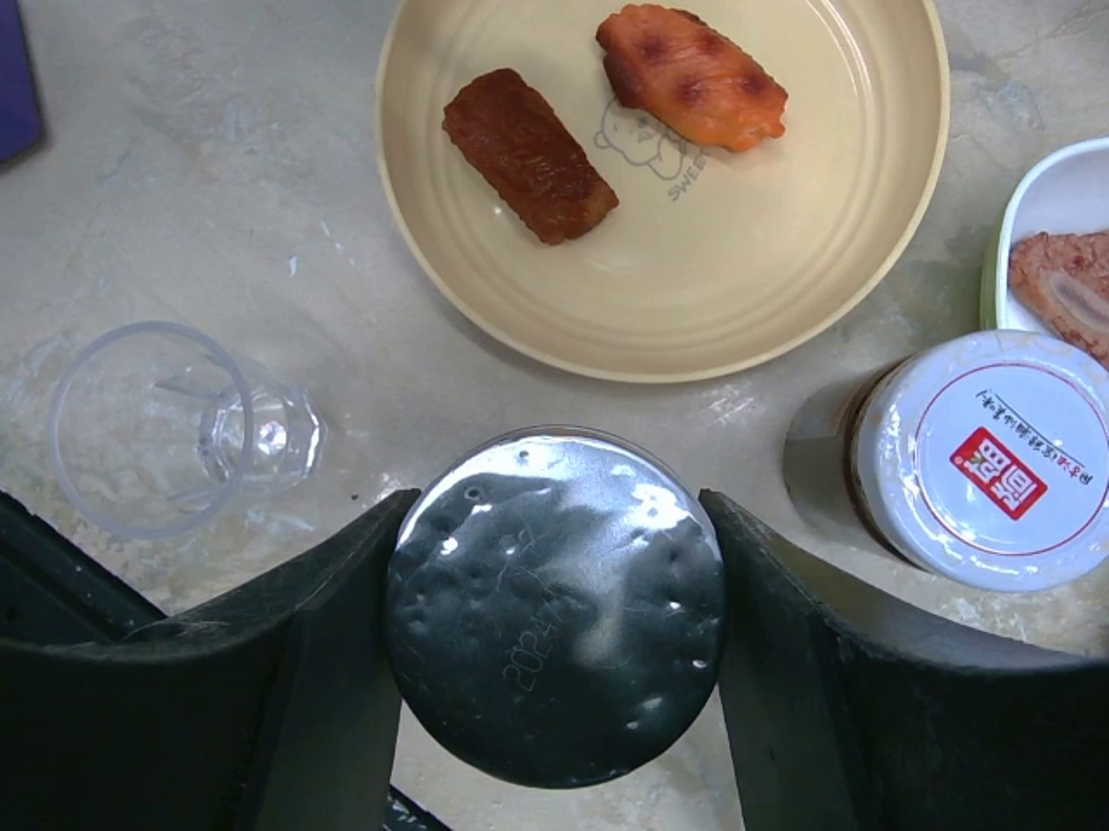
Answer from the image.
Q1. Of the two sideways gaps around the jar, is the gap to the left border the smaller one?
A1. No.

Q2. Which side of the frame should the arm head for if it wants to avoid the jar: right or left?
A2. Left.

